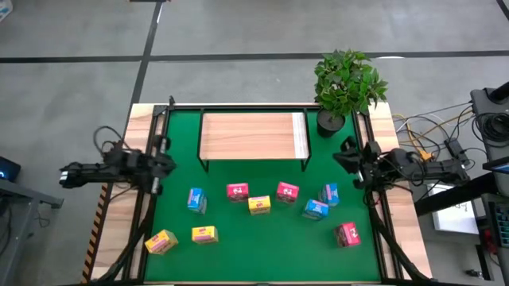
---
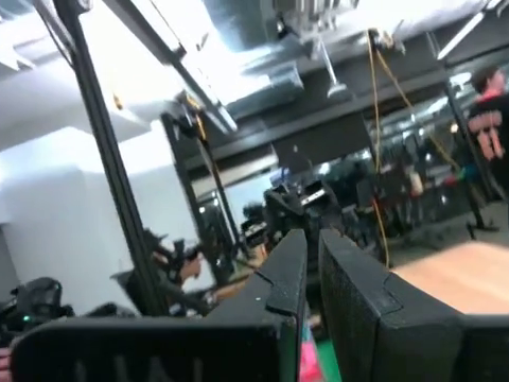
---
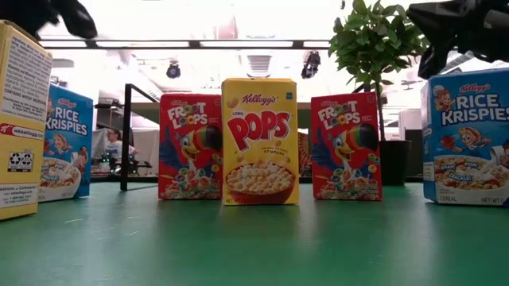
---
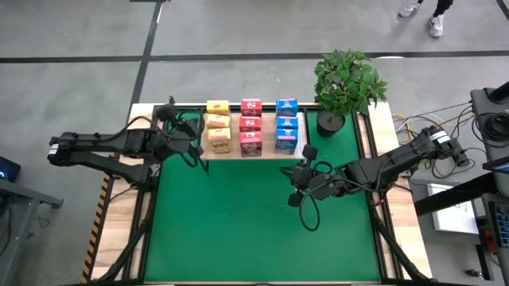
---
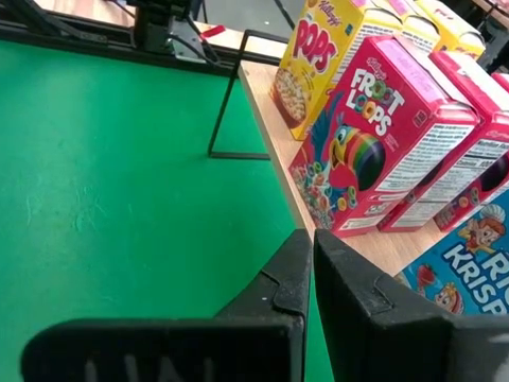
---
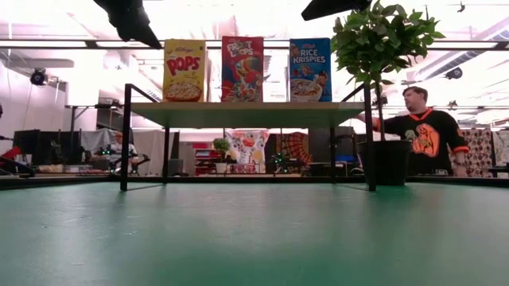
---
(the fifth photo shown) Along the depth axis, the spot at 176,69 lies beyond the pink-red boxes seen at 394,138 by 0.39 metres.
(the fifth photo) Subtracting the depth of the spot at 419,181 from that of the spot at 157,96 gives 0.30 metres.
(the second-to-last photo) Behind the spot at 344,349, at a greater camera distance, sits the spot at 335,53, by 0.18 metres.
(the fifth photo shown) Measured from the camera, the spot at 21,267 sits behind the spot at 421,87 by 0.14 metres.
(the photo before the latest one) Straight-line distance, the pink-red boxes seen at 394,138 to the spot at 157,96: 0.41 metres.
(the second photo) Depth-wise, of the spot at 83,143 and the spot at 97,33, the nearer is the spot at 97,33.
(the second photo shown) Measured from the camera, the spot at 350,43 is 3.70 metres away.
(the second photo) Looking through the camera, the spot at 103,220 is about 3.12 metres away.
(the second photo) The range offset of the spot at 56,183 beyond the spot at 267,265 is 3.11 metres.
